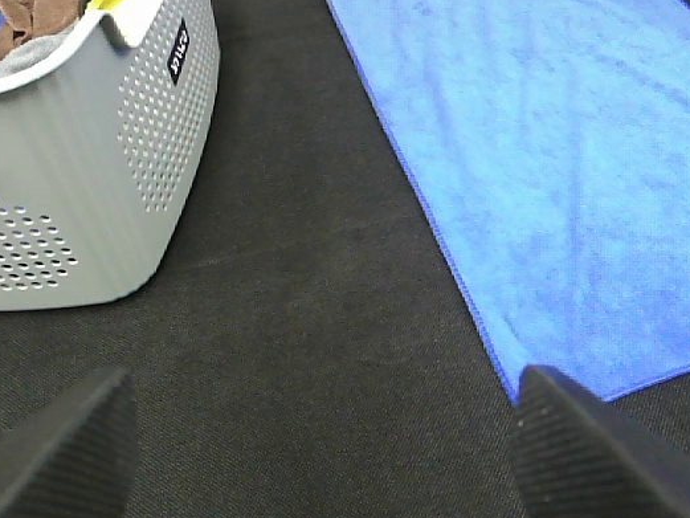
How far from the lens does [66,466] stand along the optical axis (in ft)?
0.297

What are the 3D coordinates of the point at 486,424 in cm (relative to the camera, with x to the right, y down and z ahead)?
(8.1, 9.5, 38.2)

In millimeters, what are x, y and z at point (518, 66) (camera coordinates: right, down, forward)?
(155, -172, 589)

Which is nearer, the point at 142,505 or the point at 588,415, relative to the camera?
the point at 588,415

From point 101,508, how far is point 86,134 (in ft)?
0.858

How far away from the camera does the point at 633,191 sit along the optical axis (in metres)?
0.490

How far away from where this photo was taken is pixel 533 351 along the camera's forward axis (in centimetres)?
41.1

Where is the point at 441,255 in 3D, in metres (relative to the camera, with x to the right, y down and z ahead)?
(0.068, -0.003, 0.460)

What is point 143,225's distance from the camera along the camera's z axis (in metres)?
0.409

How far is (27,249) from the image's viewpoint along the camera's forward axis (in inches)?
14.61

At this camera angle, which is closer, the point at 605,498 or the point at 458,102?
the point at 605,498

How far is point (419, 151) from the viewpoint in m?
0.526

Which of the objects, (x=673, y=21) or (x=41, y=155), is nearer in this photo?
(x=41, y=155)

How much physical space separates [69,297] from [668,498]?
15.76 inches

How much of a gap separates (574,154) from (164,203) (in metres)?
0.313

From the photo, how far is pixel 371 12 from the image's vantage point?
0.655m

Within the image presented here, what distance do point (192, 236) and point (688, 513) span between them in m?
0.434

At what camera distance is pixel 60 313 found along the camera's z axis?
0.439 metres

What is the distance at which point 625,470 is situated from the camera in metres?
0.085

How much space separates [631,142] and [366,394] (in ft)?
0.986

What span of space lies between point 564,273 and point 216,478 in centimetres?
25.9

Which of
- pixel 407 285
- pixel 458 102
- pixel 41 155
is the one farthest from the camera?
pixel 458 102

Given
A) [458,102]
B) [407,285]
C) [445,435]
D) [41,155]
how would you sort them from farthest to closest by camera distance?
[458,102], [407,285], [445,435], [41,155]
